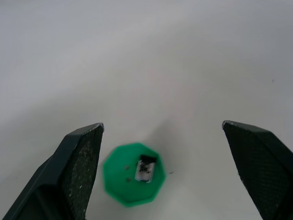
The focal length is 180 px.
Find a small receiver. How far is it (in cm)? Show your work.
Pixel: (145, 168)
Edges: (143, 181), (147, 156)
Size in pixels = √((147 - 143)² + (181 - 156)²) = 25 px
Actual size ≈ 2.0 cm
Distance = focal length × actual size / size in pixels = 180 × 2.0 / 25 = 14.4 cm
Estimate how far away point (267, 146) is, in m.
0.07
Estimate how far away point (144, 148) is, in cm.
15.2
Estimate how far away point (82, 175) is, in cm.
6.9
